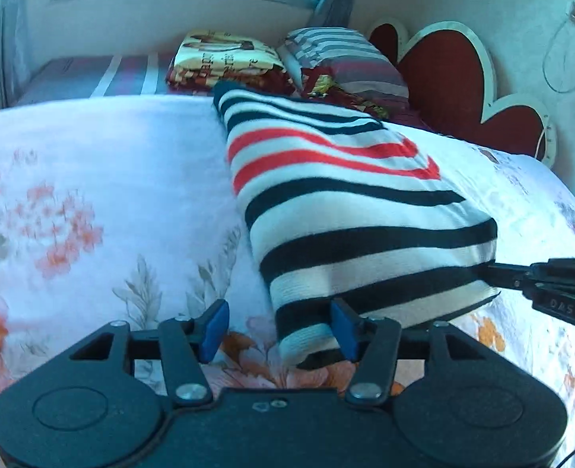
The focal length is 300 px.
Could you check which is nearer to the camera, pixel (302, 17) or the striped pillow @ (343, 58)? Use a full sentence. Looking at pixel (302, 17) and the striped pillow @ (343, 58), what sits nearer the lens is the striped pillow @ (343, 58).
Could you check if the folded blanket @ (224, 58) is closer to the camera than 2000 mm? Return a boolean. True
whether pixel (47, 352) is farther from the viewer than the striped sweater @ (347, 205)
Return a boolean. False
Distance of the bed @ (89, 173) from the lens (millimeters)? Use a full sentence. From the lens, the bed @ (89, 173) is about 196 mm away.
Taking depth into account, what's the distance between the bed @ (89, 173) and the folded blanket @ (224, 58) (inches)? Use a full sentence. The straight-line distance between the bed @ (89, 173) and the folded blanket @ (224, 58) is 39.4 in.
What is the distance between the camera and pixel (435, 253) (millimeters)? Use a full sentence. In this image, the depth of pixel (435, 253) is roughly 180 mm.
